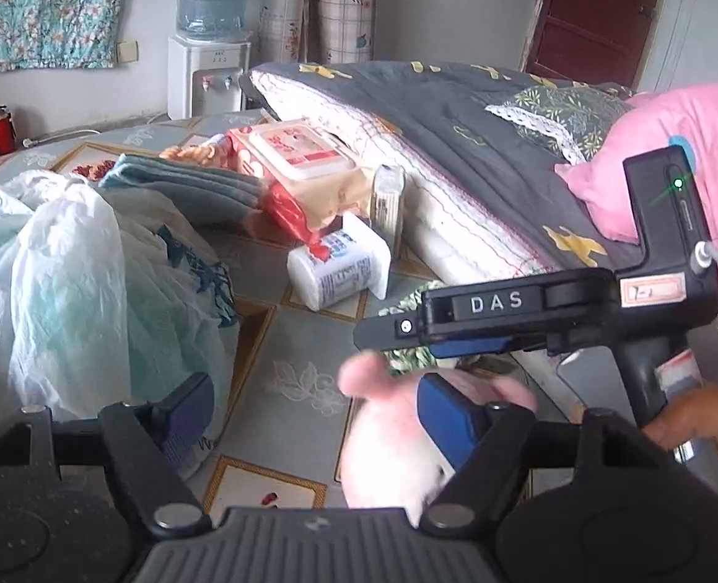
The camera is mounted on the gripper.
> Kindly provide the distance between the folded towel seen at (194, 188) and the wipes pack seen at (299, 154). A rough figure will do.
14 cm.
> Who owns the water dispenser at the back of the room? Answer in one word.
Unknown
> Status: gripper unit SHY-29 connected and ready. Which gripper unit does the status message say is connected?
Unit SHY-29
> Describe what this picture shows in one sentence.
A gripper's jaws are near a pink plush toy on a patterned grey surface cluttered with a plastic bag, a white bottle and a wipes pack, with bedding and a water dispenser behind and a second gripper on the right.
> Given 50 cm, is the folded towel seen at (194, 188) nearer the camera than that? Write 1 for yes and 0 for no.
1
